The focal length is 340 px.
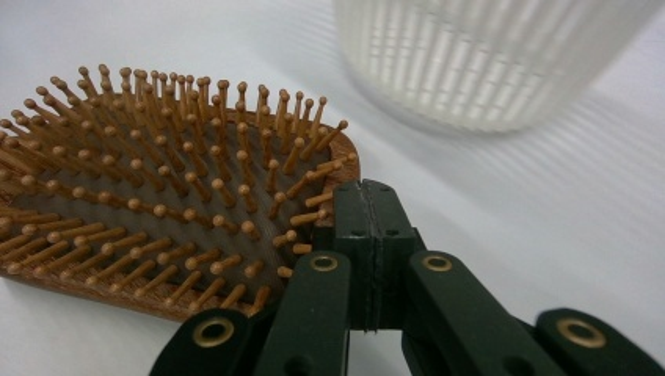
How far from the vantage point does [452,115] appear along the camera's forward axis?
14.1 cm

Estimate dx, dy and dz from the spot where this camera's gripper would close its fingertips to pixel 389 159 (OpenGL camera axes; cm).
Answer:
(1.6, 1.9, -3.4)

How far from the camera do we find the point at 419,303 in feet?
0.208

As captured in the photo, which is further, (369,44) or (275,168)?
(369,44)

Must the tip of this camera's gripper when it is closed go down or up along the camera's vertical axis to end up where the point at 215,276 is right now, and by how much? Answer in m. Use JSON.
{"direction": "down", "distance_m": 0.018}

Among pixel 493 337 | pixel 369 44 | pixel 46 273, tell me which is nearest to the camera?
pixel 493 337

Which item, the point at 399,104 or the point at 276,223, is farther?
the point at 399,104

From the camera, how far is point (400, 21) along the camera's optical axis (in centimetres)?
12.5

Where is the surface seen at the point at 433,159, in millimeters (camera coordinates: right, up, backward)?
(44, 12, -146)

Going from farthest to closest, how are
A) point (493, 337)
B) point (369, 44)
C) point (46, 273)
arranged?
point (369, 44)
point (46, 273)
point (493, 337)

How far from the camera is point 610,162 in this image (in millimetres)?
145

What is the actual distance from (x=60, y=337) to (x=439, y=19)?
16.2 centimetres

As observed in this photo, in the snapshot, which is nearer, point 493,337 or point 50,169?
point 493,337

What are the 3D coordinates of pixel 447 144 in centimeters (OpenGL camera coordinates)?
(5.1, 1.9, -15.0)

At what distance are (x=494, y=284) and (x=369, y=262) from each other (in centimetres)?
6.6

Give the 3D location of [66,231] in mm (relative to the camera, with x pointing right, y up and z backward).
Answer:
(-76, -12, -97)

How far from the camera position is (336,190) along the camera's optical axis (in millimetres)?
98

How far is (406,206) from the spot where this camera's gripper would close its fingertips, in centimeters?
3.0

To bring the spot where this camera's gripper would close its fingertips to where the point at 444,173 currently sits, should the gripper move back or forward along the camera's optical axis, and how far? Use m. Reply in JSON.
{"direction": "forward", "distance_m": 0.030}

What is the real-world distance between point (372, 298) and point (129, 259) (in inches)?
2.61

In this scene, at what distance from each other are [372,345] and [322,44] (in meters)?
0.153

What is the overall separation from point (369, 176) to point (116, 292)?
95mm

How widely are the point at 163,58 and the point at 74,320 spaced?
0.134 metres

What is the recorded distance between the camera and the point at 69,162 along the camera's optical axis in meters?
0.110

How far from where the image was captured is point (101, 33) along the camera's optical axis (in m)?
0.195

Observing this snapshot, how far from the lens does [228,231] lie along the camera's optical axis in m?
0.098

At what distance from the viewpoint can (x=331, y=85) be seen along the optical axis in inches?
6.70
